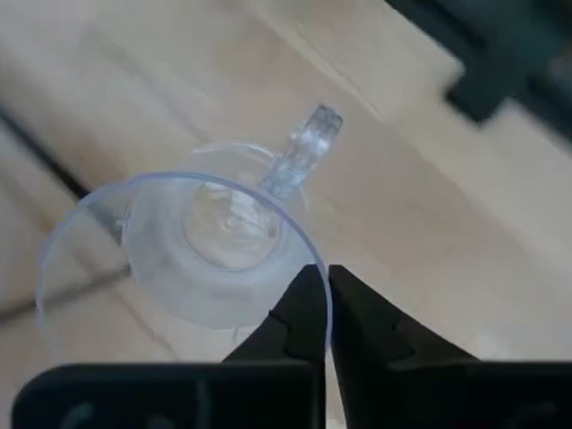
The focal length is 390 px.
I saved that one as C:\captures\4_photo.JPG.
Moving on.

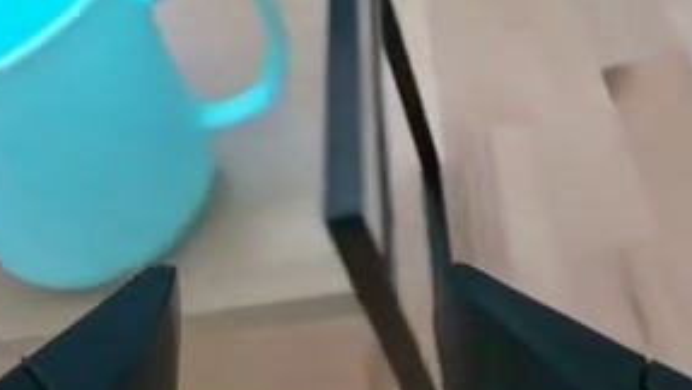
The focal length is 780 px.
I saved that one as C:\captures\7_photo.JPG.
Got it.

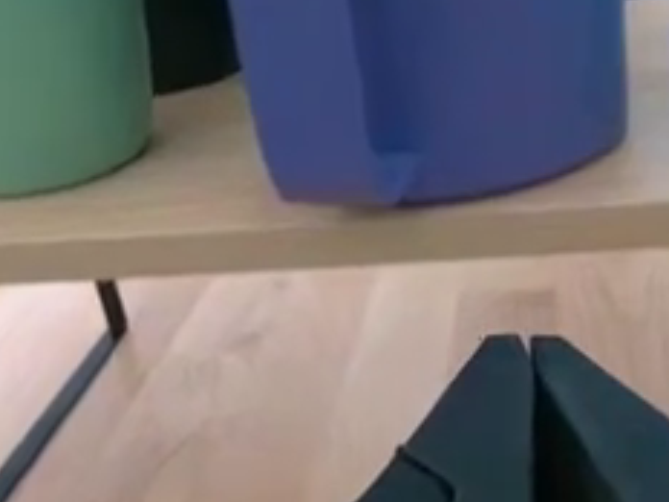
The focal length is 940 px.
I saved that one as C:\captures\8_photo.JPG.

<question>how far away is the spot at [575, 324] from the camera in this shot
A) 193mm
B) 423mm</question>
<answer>B) 423mm</answer>
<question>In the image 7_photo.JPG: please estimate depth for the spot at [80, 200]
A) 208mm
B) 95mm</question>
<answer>A) 208mm</answer>
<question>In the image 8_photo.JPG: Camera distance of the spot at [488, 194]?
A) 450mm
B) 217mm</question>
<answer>B) 217mm</answer>
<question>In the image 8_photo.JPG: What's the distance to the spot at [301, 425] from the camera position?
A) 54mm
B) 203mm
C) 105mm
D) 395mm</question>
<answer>D) 395mm</answer>
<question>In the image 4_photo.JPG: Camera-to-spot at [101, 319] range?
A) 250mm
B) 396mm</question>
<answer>A) 250mm</answer>
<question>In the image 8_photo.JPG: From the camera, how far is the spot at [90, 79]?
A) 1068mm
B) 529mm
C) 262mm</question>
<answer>C) 262mm</answer>
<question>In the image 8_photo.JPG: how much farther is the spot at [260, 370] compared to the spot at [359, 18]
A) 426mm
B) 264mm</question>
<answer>B) 264mm</answer>
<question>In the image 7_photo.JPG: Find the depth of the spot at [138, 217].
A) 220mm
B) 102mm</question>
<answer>A) 220mm</answer>
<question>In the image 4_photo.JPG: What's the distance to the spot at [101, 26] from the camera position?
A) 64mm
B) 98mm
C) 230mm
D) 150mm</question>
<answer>C) 230mm</answer>
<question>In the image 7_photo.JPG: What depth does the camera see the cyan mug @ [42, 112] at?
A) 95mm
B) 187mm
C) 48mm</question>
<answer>B) 187mm</answer>
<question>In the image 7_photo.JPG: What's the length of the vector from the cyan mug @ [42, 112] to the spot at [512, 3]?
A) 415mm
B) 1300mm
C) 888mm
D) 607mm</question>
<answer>A) 415mm</answer>
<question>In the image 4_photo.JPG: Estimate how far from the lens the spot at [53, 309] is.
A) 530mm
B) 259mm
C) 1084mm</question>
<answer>B) 259mm</answer>
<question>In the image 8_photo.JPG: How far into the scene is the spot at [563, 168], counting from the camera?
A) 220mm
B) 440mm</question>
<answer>A) 220mm</answer>
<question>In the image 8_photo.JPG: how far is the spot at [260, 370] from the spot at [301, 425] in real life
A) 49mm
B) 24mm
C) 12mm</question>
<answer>A) 49mm</answer>
